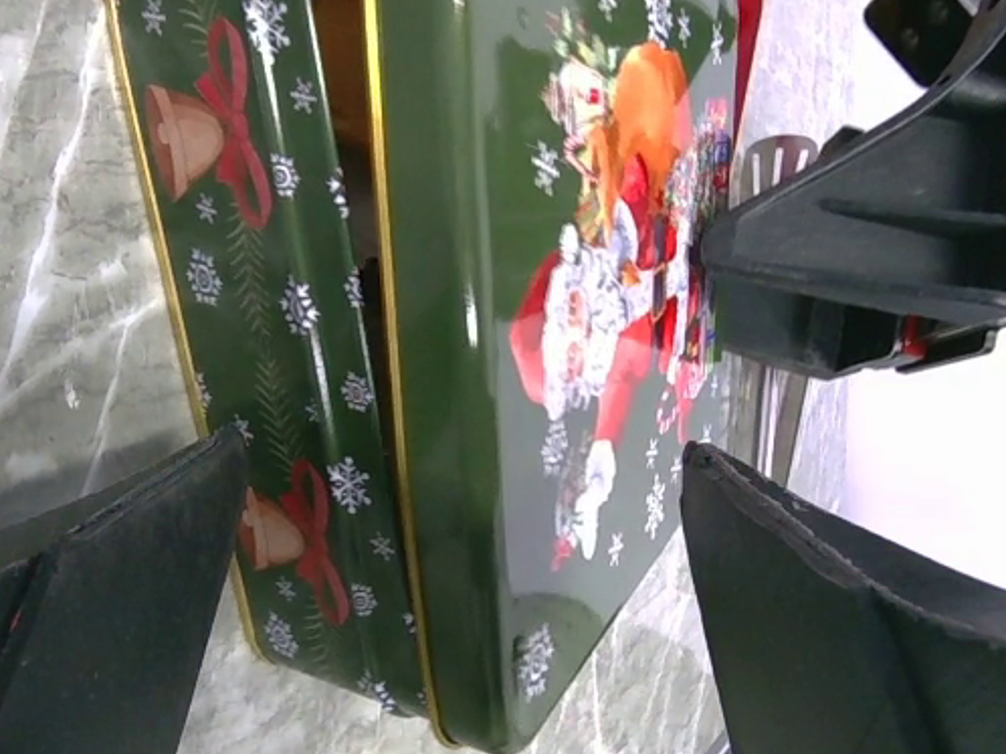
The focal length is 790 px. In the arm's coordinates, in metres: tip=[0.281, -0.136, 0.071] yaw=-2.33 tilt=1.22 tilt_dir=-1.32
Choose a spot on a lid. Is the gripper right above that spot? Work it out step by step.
Lid: pixel (550, 71)
Spot straight below the gripper: (460, 454)
Gap right in the picture ≈ 0.001 m
Gap up in the picture ≈ 0.070 m
Picture right, in the arm's axes = (cos(yaw), sin(yaw)) = (cos(-2.33), sin(-2.33)) = (-0.688, -0.725)
Picture up, in the arm's axes = (-sin(yaw), cos(yaw)) = (0.725, -0.688)
Move = gap right * picture right + gap up * picture up = 0.001 * (-0.688, -0.725) + 0.070 * (0.725, -0.688) = (0.050, -0.049) m
New position = tip + move = (0.281, -0.136) + (0.050, -0.049) = (0.331, -0.185) m
Distance to move = sqrt(0.050^2 + (-0.049)^2) = 0.070 m
Lined up (within 0.02 m)? 0.070 >= 0.02, so no
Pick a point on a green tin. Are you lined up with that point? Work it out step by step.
Green tin: pixel (429, 102)
Spot straight below the gripper: (460, 454)
Gap right in the picture ≈ -0.026 m
Gap up in the picture ≈ 0.057 m
Picture right, in the arm's axes = (cos(yaw), sin(yaw)) = (cos(-2.33), sin(-2.33)) = (-0.688, -0.725)
Picture up, in the arm's axes = (-sin(yaw), cos(yaw)) = (0.725, -0.688)
Move = gap right * picture right + gap up * picture up = -0.026 * (-0.688, -0.725) + 0.057 * (0.725, -0.688) = (0.059, -0.020) m
New position = tip + move = (0.281, -0.136) + (0.059, -0.020) = (0.340, -0.156) m
Distance to move = sqrt(0.059^2 + (-0.020)^2) = 0.062 m
Lined up (within 0.02 m)? 0.062 >= 0.02, so no
